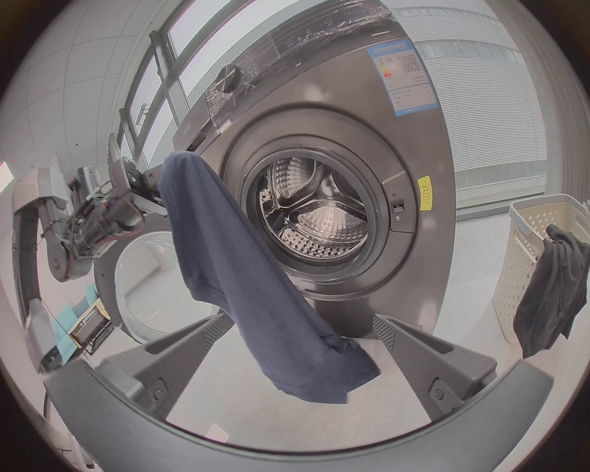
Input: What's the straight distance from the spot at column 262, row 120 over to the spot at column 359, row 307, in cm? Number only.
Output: 48.5
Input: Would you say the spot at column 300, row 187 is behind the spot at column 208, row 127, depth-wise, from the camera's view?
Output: yep
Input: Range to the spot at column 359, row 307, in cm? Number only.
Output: 39.0
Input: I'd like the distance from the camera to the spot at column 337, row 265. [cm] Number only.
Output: 39.9
